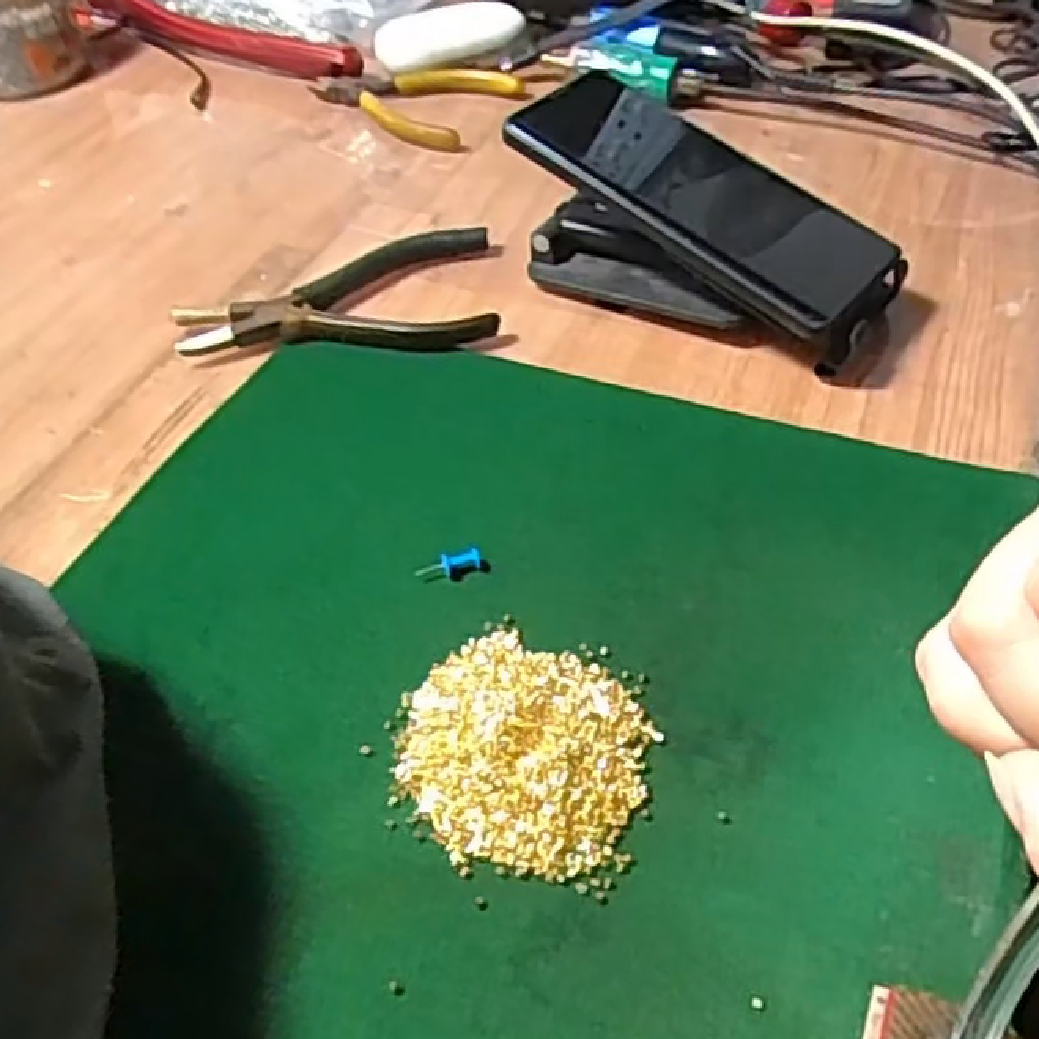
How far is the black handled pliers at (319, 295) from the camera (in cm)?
46.0
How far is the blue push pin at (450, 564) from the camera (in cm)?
34.8
